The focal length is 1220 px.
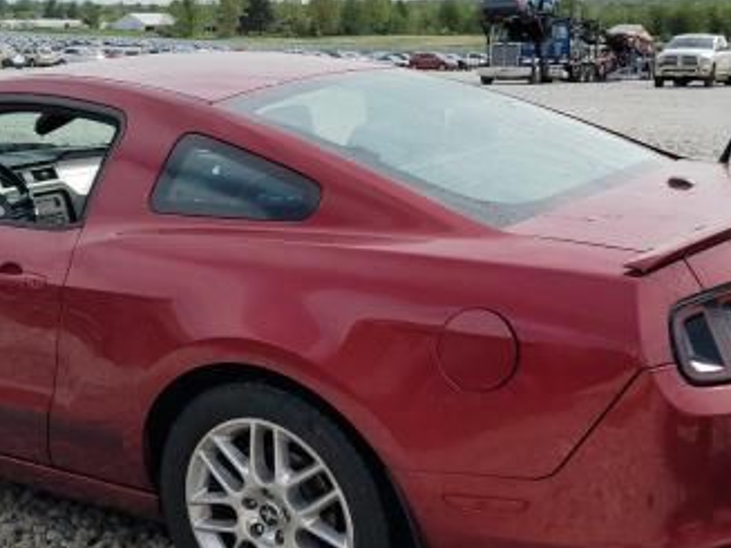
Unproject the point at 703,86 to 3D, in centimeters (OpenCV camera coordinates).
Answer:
(1047, -582, 3971)

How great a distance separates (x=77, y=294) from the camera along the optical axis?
3345 mm

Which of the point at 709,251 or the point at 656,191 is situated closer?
the point at 709,251

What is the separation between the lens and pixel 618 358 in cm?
262

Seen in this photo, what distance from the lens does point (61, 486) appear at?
11.8 ft

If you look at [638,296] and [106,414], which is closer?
[638,296]

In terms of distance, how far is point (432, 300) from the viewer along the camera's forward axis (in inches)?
111

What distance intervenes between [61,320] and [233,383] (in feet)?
2.02

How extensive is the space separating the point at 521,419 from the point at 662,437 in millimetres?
298

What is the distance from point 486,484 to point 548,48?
37.9 metres

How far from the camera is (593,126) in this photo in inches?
165

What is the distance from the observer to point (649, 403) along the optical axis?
8.58 feet

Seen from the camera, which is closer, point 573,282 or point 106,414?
point 573,282

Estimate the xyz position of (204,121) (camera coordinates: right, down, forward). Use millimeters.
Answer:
(-438, -413, 3319)

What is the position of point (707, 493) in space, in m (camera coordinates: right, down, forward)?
(0.73, 0.47, 2.67)

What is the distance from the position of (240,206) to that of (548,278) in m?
0.89

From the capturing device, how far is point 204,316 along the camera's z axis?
309 cm

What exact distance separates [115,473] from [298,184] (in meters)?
1.00

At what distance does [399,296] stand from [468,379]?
25 centimetres

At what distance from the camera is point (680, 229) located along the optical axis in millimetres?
2941

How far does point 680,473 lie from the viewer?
2.64m
